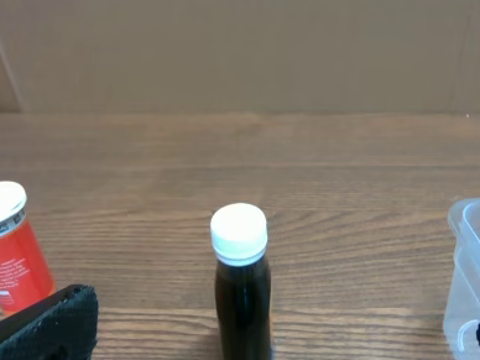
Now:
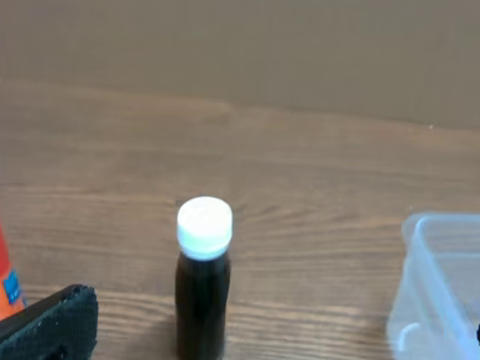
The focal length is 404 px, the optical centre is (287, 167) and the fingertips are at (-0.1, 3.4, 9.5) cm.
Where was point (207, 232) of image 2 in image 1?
[242, 237]
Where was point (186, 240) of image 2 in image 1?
[221, 247]
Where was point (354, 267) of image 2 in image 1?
[401, 266]
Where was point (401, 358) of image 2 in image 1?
[462, 358]
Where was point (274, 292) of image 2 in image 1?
[319, 297]
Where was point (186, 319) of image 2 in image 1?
[229, 330]
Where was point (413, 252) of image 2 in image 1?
[463, 241]
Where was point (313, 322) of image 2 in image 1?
[363, 325]
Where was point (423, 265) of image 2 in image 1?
[476, 254]
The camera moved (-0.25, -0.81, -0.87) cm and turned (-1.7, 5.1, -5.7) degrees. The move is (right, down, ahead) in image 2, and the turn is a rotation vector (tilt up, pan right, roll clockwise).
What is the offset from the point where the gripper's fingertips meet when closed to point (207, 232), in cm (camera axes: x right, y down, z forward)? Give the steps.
Same point in image 1: (242, 237)
Lens distortion: small
Corrected for the turn = (242, 237) rotated by (1.7, -5.1, 5.7) degrees = (199, 219)
Parallax in y = 219 - 232 = -13 px
Pixels from centre = 219 - 167 = 52 px
Depth = (focal length * move down - pixels from centre * move ahead) / parallax = (404 * (-0.81) - 52 * (-0.87)) / (-13) = (-327.24 - (-45.24)) / (-13) = -282 / (-13) = 21.7 cm
Right of the camera = (x - centre x) * depth / focal length = (207 - 287) * 21.7 / 404 = -4.3 cm
Down from the camera = (y - centre y) * depth / focal length = (232 - 167) * 21.7 / 404 = 3.5 cm
Offset = (right, down, depth) - fingertips = (-4.3, 3.5, 21.7) - (-0.1, 3.4, 9.5) = (-4.2, 0.1, 12.2) cm
Between the fingers? no
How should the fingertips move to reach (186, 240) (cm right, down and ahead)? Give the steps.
Same point in image 1: (221, 247)
Lens distortion: small
Corrected for the turn = (221, 247) rotated by (1.7, -5.1, 5.7) degrees = (177, 227)
Parallax in y = 227 - 240 = -13 px
Pixels from centre = 227 - 167 = 60 px
Depth = (focal length * move down - pixels from centre * move ahead) / parallax = (404 * (-0.81) - 60 * (-0.87)) / (-13) = (-327.24 - (-52.2)) / (-13) = -275.04 / (-13) = 21.2 cm
Right of the camera = (x - centre x) * depth / focal length = (186 - 287) * 21.2 / 404 = -5.3 cm
Down from the camera = (y - centre y) * depth / focal length = (240 - 167) * 21.2 / 404 = 3.8 cm
Offset = (right, down, depth) - fingertips = (-5.3, 3.8, 21.2) - (-0.1, 3.4, 9.5) = (-5.2, 0.4, 11.7) cm
Between the fingers? no
